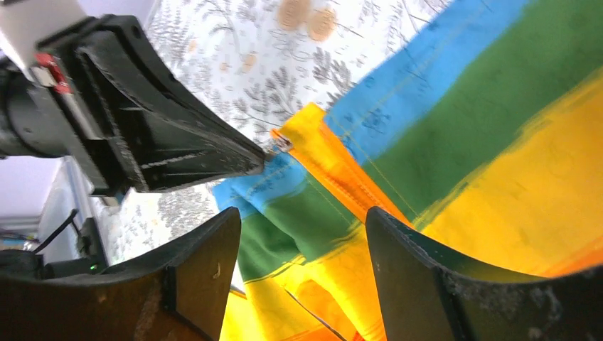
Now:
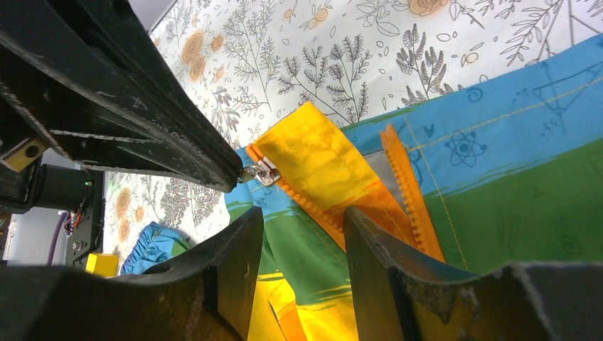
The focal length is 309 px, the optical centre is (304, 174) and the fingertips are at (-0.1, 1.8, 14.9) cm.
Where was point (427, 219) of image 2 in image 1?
[369, 181]
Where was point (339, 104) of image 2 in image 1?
[285, 122]
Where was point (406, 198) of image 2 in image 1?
[350, 173]
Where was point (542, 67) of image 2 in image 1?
[404, 52]
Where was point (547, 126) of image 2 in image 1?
[420, 88]
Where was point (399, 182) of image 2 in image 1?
[342, 164]
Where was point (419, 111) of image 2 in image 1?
[337, 107]
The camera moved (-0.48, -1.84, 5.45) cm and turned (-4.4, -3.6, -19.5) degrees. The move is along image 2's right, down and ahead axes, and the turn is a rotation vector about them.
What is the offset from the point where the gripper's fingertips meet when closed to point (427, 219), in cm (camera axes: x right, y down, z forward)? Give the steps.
Match in image 1: (369, 181)
Lens distortion: small
With the camera's turn undone = (369, 181) rotated by (4.4, 3.6, 19.5) degrees = (387, 183)
Disparity in x = 387 - 427 = -40 px
Pixels from centre = 387 - 304 = 83 px
Depth = (focal length × move right - pixels from centre × move ahead) / disparity = (309 × (-0.48) - 83 × 5.45) / (-40) = (-148.32 - 452.35) / (-40) = -600.67 / (-40) = 15.0 cm
Right of the camera = (x - centre x) × depth / focal length = (427 - 304) × 15.0 / 309 = 6.0 cm
Down from the camera = (y - centre y) × depth / focal length = (219 - 174) × 15.0 / 309 = 2.2 cm
Offset = (right, down, depth) - fingertips = (6.0, 2.2, 15.0) - (-0.1, 1.8, 14.9) = (6.1, 0.4, 0.1) cm
Between the fingers? no
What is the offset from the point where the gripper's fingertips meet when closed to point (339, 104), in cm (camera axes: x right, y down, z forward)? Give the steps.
Match in image 1: (285, 122)
Lens distortion: small
With the camera's turn undone = (285, 122) rotated by (4.4, 3.6, 19.5) degrees = (327, 98)
Disparity in x = 327 - 339 = -12 px
Pixels from centre = 327 - 304 = 23 px
Depth = (focal length × move right - pixels from centre × move ahead) / disparity = (309 × (-0.48) - 23 × 5.45) / (-12) = (-148.32 - 125.35) / (-12) = -273.67 / (-12) = 22.8 cm
Right of the camera = (x - centre x) × depth / focal length = (339 - 304) × 22.8 / 309 = 2.6 cm
Down from the camera = (y - centre y) × depth / focal length = (104 - 174) × 22.8 / 309 = -5.2 cm
Offset = (right, down, depth) - fingertips = (2.6, -5.2, 22.8) - (-0.1, 1.8, 14.9) = (2.7, -7.0, 7.9) cm
Between the fingers? no
